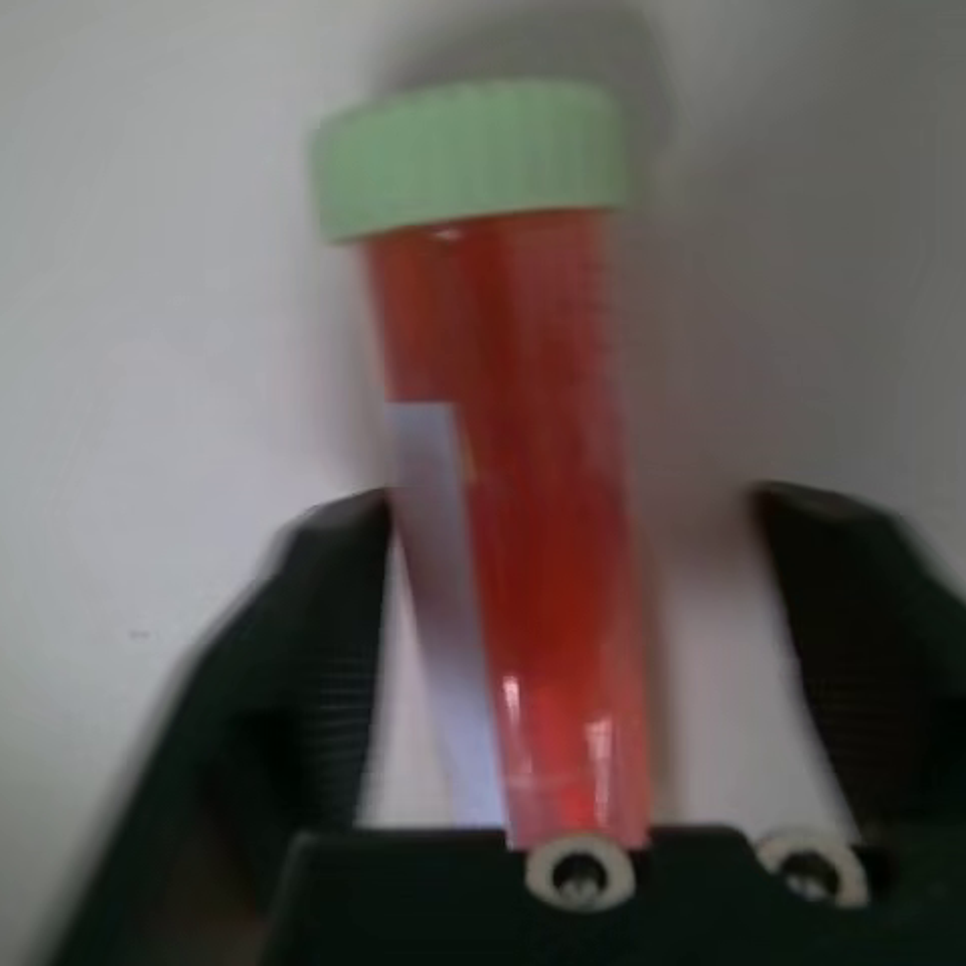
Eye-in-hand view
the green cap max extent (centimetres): 3
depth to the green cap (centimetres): 7
